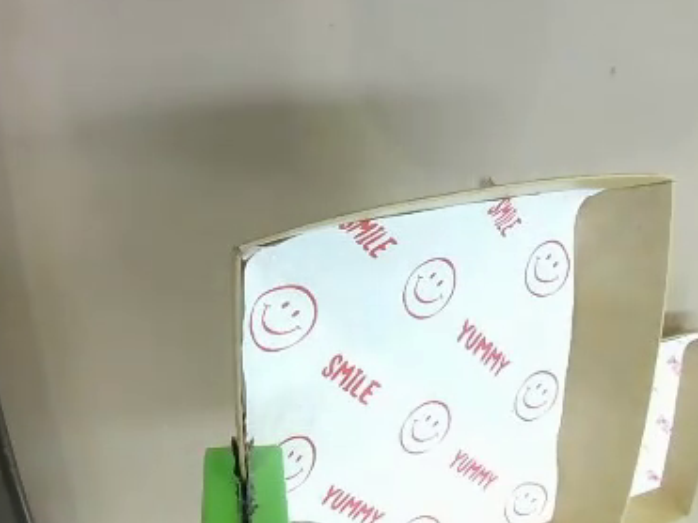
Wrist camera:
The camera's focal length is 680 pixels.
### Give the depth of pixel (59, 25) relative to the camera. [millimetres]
Maybe 268 millimetres.

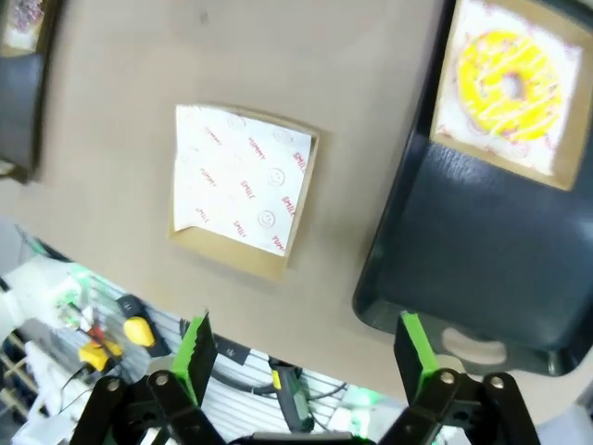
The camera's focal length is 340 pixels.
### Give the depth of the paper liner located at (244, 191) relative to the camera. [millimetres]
Maybe 330 millimetres.

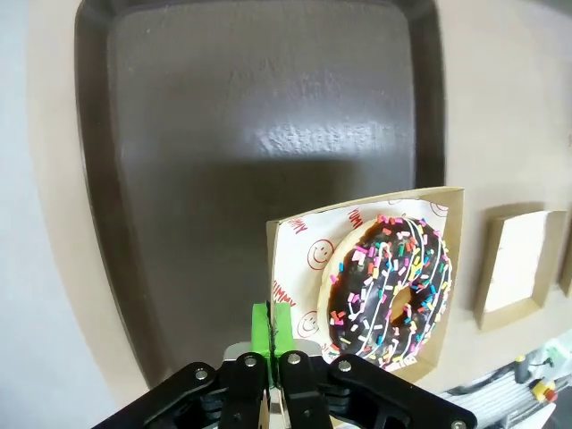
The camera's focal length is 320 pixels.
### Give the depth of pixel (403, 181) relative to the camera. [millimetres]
Maybe 270 millimetres.

